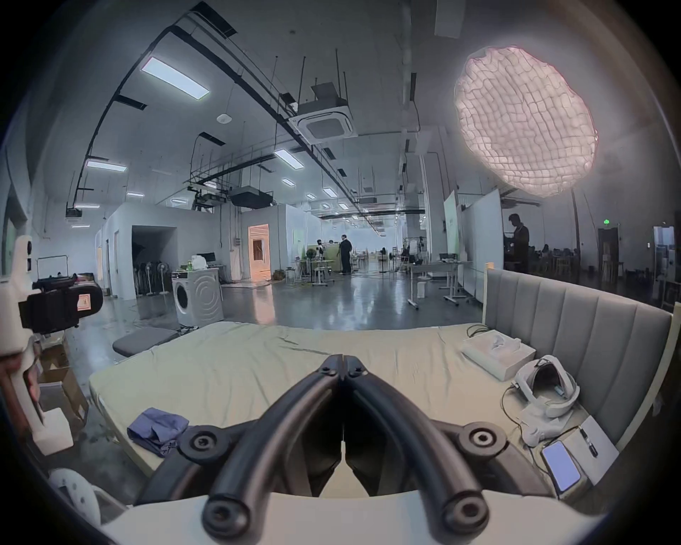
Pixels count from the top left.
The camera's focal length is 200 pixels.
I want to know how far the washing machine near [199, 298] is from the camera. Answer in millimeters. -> Roughly 2392 mm.
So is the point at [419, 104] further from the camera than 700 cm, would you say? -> no
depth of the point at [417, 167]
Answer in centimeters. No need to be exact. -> 639 cm.
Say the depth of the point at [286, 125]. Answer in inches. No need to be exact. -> The point at [286, 125] sits about 127 in away.
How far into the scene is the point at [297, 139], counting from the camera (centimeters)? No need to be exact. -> I'd say 385 cm.
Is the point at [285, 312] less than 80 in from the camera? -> no
